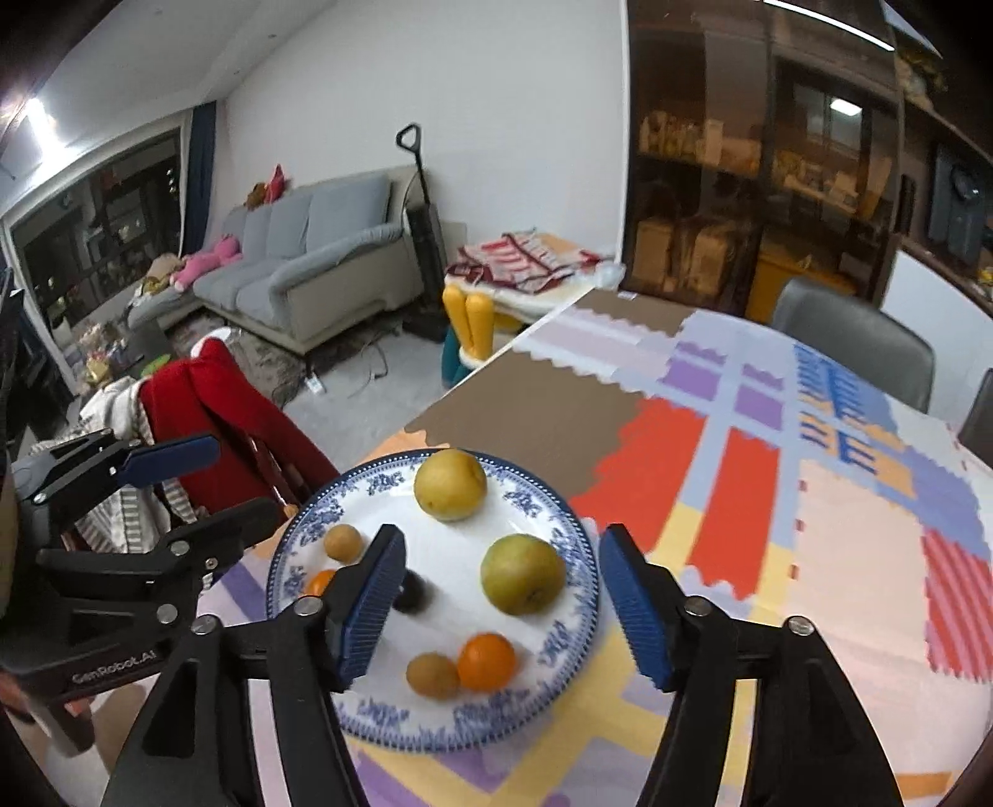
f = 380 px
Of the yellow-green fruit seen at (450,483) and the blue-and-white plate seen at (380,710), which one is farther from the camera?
the yellow-green fruit
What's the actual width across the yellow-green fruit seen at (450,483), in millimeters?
47 millimeters
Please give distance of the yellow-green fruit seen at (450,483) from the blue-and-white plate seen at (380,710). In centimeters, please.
14.8 centimeters
